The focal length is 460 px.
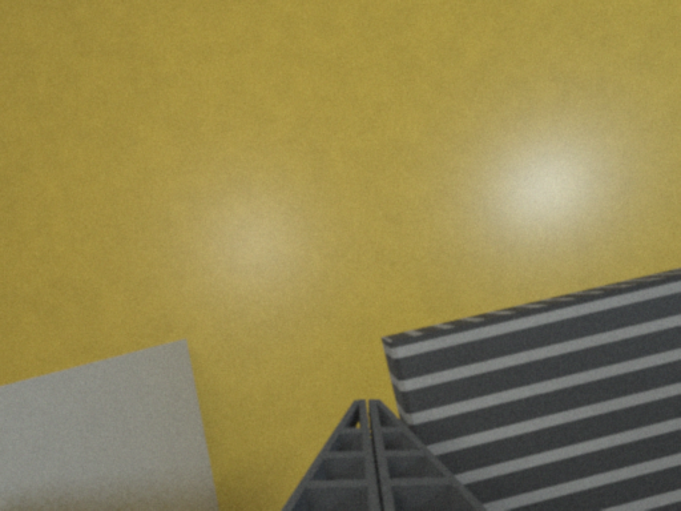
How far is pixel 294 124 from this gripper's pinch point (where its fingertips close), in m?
1.069

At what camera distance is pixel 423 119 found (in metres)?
1.173

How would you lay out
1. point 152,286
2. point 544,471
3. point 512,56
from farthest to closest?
point 512,56, point 152,286, point 544,471

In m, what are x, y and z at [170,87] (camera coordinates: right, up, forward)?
(-0.425, 0.422, 1.154)

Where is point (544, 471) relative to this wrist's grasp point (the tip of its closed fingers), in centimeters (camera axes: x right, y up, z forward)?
(7.1, -3.0, 1.3)

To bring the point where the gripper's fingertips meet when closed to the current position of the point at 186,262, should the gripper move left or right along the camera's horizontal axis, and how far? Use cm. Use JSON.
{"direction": "left", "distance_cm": 38.0}

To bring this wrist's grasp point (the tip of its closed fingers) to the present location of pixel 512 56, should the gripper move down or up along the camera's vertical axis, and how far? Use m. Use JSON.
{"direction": "up", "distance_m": 0.574}

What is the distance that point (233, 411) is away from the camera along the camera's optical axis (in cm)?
108.0

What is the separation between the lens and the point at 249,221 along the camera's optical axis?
112.8cm

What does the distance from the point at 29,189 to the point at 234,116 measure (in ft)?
1.715

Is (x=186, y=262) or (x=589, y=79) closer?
(x=186, y=262)

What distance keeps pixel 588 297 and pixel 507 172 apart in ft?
3.455

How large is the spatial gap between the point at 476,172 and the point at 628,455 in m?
1.048

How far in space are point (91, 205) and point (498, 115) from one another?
1.039m

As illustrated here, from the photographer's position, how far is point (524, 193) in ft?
3.820

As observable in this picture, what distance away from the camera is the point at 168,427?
86.5 centimetres

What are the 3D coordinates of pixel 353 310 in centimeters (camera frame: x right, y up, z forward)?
(3.1, -13.4, 111.6)

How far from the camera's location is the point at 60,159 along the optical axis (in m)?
1.124

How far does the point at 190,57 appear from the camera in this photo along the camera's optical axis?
1164 mm

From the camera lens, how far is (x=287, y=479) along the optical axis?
107.0cm

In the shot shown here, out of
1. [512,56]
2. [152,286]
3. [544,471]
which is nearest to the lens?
[544,471]

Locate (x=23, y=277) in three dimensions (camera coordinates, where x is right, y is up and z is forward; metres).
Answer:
(-0.752, -0.052, 1.092)

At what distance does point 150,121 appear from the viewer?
3.751 feet

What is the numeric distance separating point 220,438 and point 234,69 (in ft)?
2.954

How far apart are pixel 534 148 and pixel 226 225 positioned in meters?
0.800

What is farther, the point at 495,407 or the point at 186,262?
the point at 186,262

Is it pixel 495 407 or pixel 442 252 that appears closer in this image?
pixel 495 407
